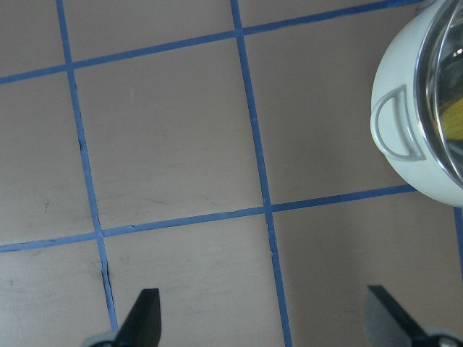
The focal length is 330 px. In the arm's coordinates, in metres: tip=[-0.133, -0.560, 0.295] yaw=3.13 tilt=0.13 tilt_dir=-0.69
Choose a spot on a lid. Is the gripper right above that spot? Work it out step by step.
Lid: pixel (439, 66)
Where the gripper would land: (264, 211)
Error right in the picture ≈ 0.162 m
Error up in the picture ≈ 0.151 m
Picture right, in the arm's axes = (cos(yaw), sin(yaw)) = (cos(3.13), sin(3.13)) = (-1.000, 0.012)
Picture up, in the arm's axes = (-sin(yaw), cos(yaw)) = (-0.012, -1.000)
Move = error right · picture right + error up · picture up = 0.162 · (-1.000, 0.012) + 0.151 · (-0.012, -1.000) = (-0.164, -0.149) m
New position = tip + move = (-0.133, -0.560) + (-0.164, -0.149) = (-0.297, -0.709) m
Length of the move = √((-0.164)² + (-0.149)²) = 0.222 m
Lined up (within 0.02 m)? 0.222 ≥ 0.02, so no
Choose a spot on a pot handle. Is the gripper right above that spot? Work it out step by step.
Pot handle: pixel (398, 94)
Where the gripper would land: (264, 211)
Error right in the picture ≈ 0.129 m
Error up in the picture ≈ 0.128 m
Picture right, in the arm's axes = (cos(yaw), sin(yaw)) = (cos(3.13), sin(3.13)) = (-1.000, 0.012)
Picture up, in the arm's axes = (-sin(yaw), cos(yaw)) = (-0.012, -1.000)
Move = error right · picture right + error up · picture up = 0.129 · (-1.000, 0.012) + 0.128 · (-0.012, -1.000) = (-0.131, -0.126) m
New position = tip + move = (-0.133, -0.560) + (-0.131, -0.126) = (-0.264, -0.686) m
Length of the move = √((-0.131)² + (-0.126)²) = 0.182 m
Lined up (within 0.02 m)? 0.182 ≥ 0.02, so no
